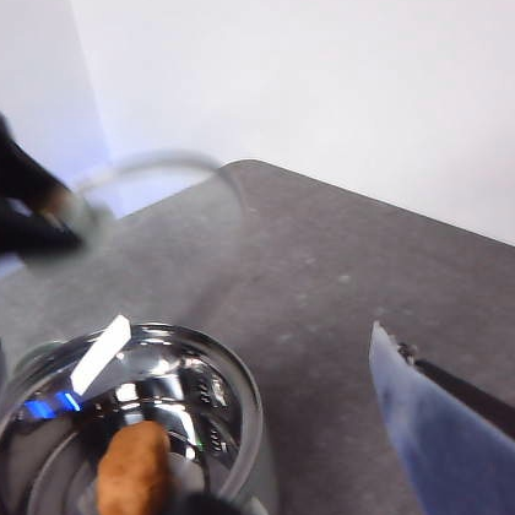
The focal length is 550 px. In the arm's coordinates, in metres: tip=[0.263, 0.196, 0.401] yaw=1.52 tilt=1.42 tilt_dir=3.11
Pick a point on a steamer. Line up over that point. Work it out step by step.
Steamer: pixel (61, 453)
Where the gripper would land: below the image
Gap right in the image ~ -0.151 m
Gap up in the image ~ 0.255 m
Image right, in the arm's axes = (cos(yaw), sin(yaw)) = (cos(1.52), sin(1.52)) = (0.051, 0.999)
Image up, in the arm's axes = (-sin(yaw), cos(yaw)) = (-0.999, 0.051)
Move = gap right * image right + gap up * image up = -0.151 * (0.051, 0.999) + 0.255 * (-0.999, 0.051) = (-0.262, -0.138) m
Target = tip + move = (0.263, 0.196) + (-0.262, -0.138) = (0.001, 0.058) m
Length of the move = sqrt((-0.262)**2 + (-0.138)**2) = 0.296 m
Lined up before the move (within 0.02 m)? 0.296 >= 0.02, so no
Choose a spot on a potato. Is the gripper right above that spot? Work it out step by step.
Potato: pixel (133, 476)
Where the gripper would land: below the image
Gap right in the image ~ -0.070 m
Gap up in the image ~ 0.186 m
Image right, in the arm's axes = (cos(yaw), sin(yaw)) = (cos(1.52), sin(1.52)) = (0.051, 0.999)
Image up, in the arm's axes = (-sin(yaw), cos(yaw)) = (-0.999, 0.051)
Move = gap right * image right + gap up * image up = -0.070 * (0.051, 0.999) + 0.186 * (-0.999, 0.051) = (-0.189, -0.060) m
Target = tip + move = (0.263, 0.196) + (-0.189, -0.060) = (0.074, 0.136) m
Length of the move = sqrt((-0.189)**2 + (-0.060)**2) = 0.198 m
Lined up (within 0.02 m)? 0.198 >= 0.02, so no
